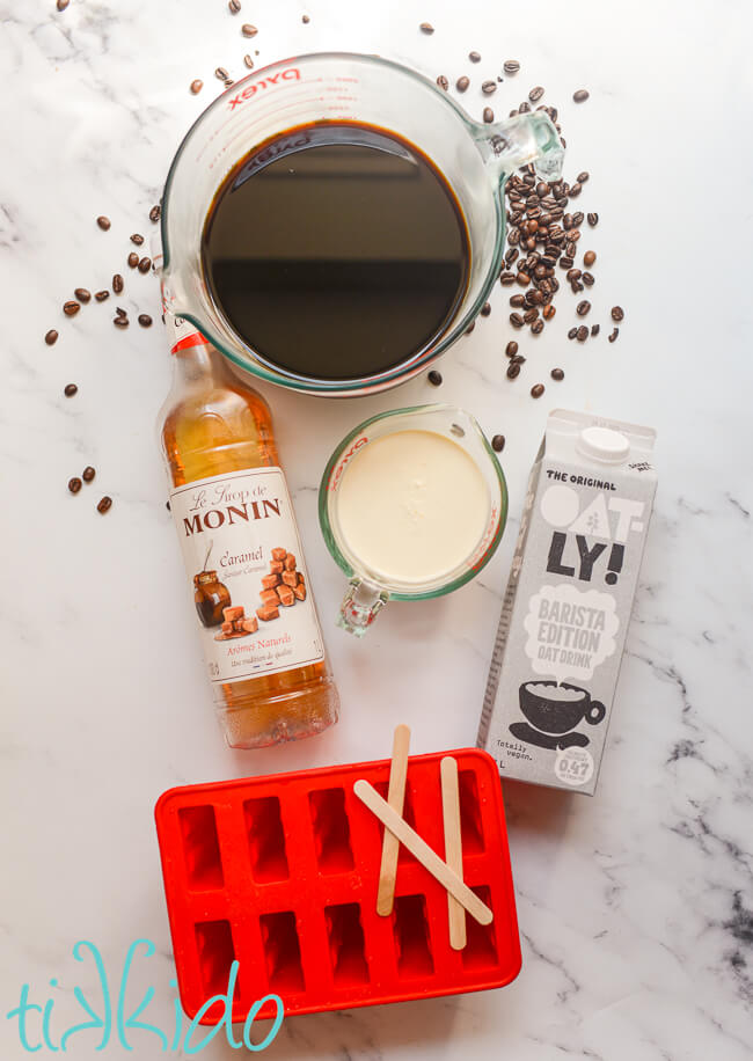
Let me know the length of the wooden popsicle stick at column 453, row 846. Report lengths in metres. -> 0.113 m
Please work out how wide the pyrex measuring cup at column 333, row 104 is. Report lengths in metres. -> 0.197 m
Give me the width of the caramel syrup bottle at column 243, row 553, please. Report lengths in metres. -> 0.068 m
Would the oatly carton at column 569, row 600 go between two walls 0.03 m apart? -> no
Ignore everything else; how wide is the wooden popsicle stick at column 453, row 846? Report lengths in metres. -> 0.008 m
What's the span of the red silicone mold at column 326, row 891 along its longest direction? Report lengths in metres. -> 0.202 m
Checking: how far is the oatly carton at column 569, row 600 from my camera right now? Report lengths in metres. -> 0.665 m
Give me the longest visible dimension of the oatly carton at column 569, row 600. Report lengths in metres. -> 0.219 m
